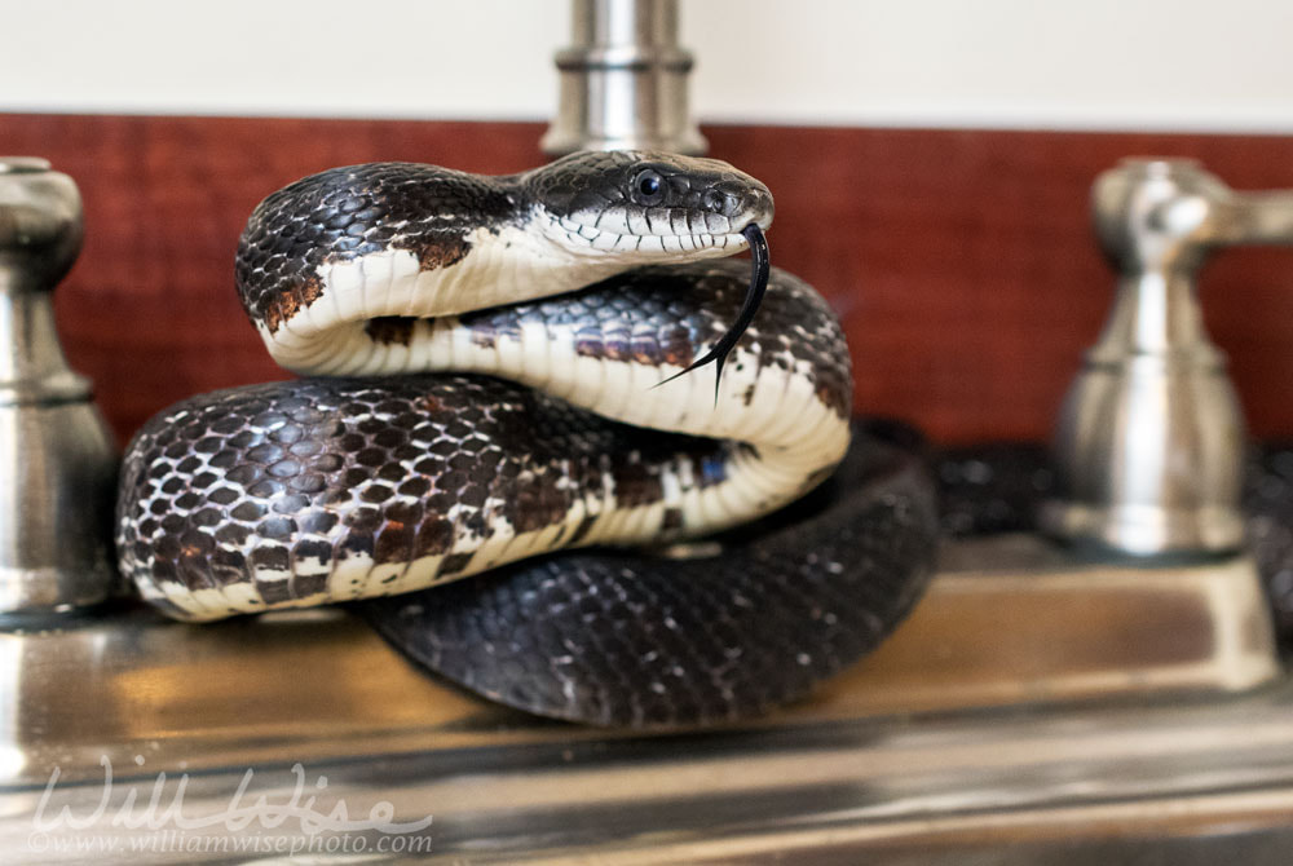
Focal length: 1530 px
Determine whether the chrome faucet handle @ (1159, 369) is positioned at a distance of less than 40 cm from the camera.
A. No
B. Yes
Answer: B
